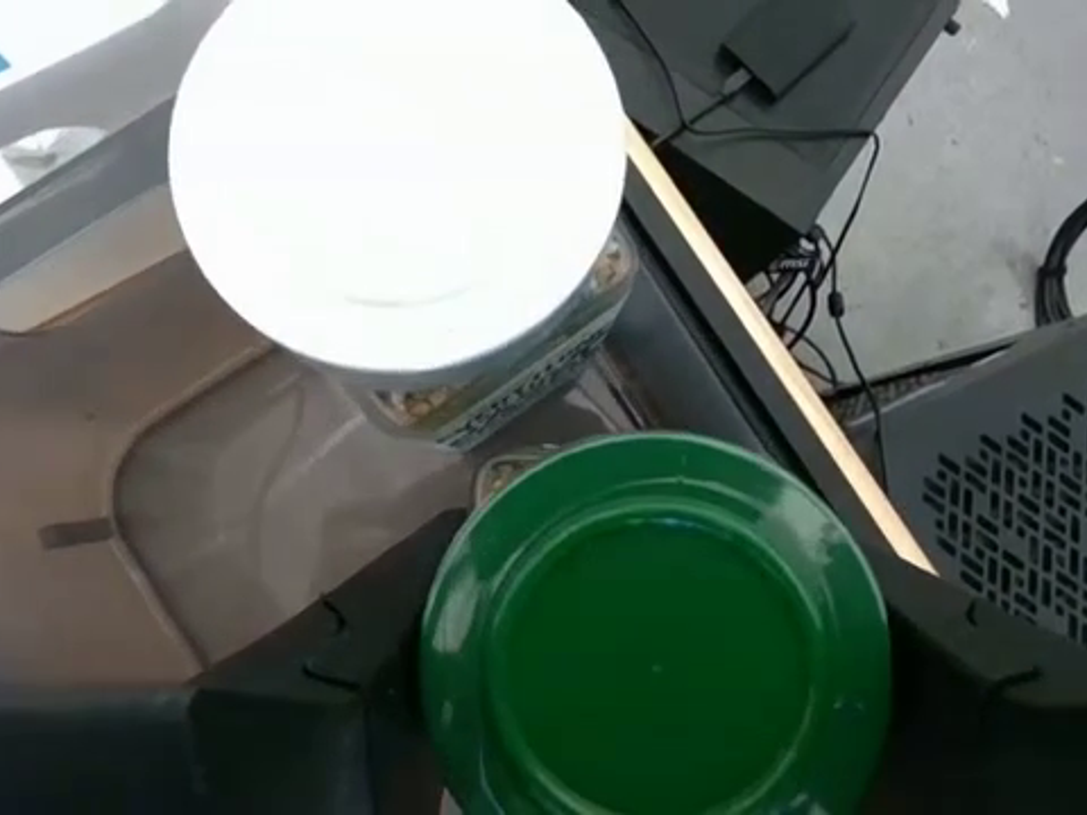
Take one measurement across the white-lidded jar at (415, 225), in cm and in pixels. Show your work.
True size ≈ 4.1 cm
Opposite edges: (180, 225), (614, 225)
Size in the image = 614 - 180 = 434 px
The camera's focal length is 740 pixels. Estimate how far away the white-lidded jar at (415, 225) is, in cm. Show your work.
Distance from the camera = focal length × true size / size in the image = 740 × 4.1 / 434 = 7.0 cm
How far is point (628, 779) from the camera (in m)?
0.062
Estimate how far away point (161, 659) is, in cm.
17.6
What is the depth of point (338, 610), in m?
0.071
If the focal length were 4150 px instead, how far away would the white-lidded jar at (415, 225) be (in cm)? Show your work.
Distance from the camera = focal length × true size / size in the image = 4150 × 4.1 / 434 = 39.2 cm
